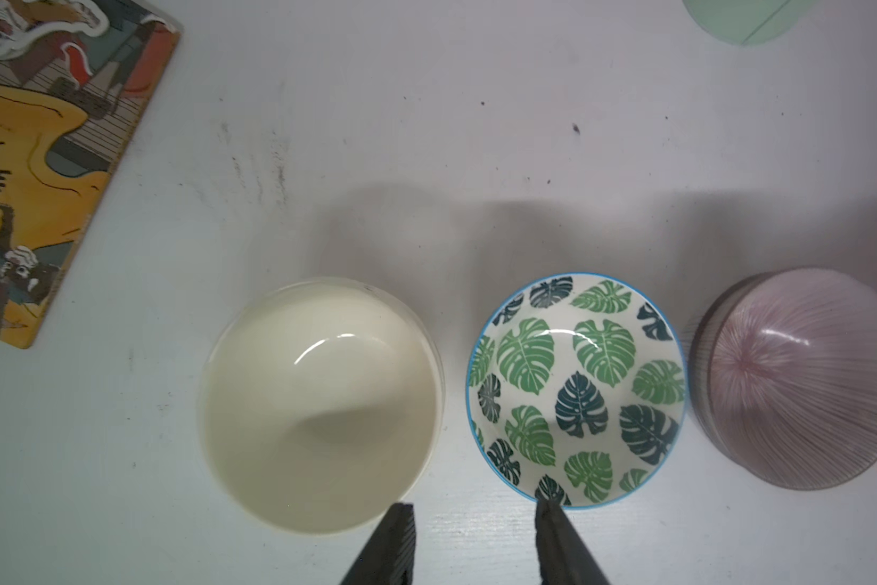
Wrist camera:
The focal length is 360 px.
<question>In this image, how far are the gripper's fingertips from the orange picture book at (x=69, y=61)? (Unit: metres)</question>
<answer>0.369</answer>
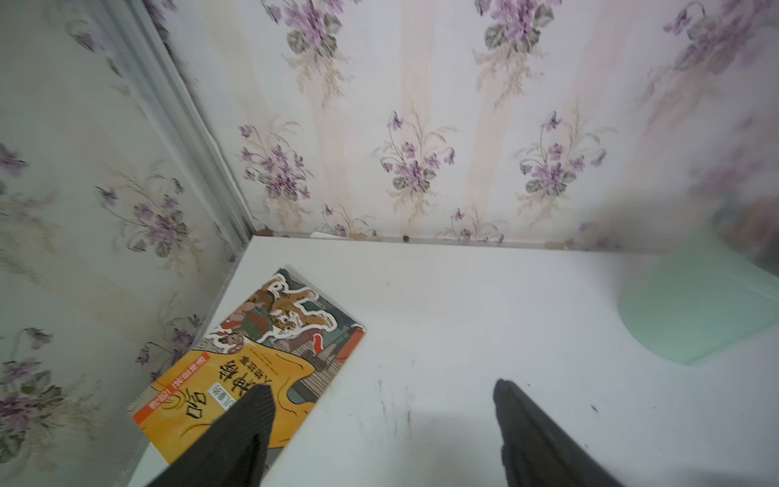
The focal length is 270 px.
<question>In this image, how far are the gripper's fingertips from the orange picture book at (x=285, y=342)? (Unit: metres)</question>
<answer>0.314</answer>
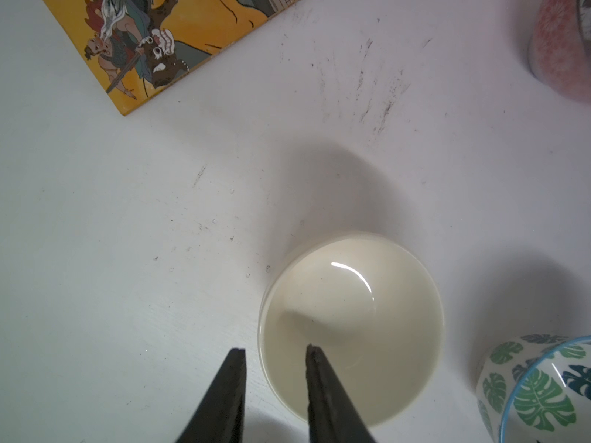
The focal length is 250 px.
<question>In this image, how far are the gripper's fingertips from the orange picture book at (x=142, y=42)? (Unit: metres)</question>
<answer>0.207</answer>
